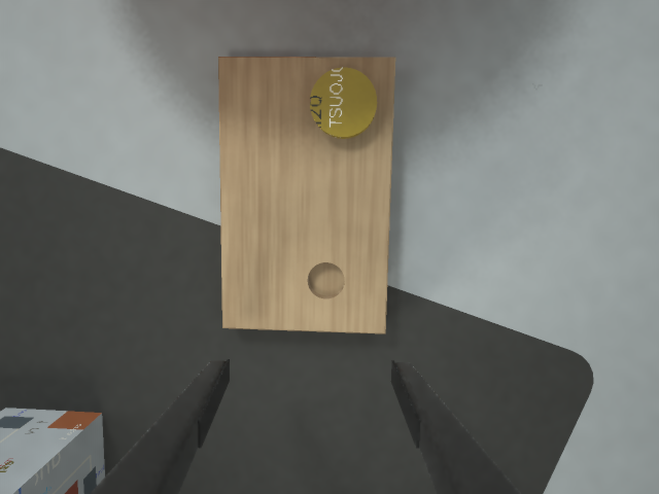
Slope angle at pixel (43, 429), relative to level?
90°

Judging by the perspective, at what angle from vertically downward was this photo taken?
9°

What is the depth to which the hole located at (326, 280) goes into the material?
0.2 inches

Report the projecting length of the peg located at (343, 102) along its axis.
0.3 inches

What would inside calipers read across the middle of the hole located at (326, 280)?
0.6 inches

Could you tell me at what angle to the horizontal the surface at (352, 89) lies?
0°

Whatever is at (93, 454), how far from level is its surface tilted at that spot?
90°

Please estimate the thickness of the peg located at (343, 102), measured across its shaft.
1.0 inches

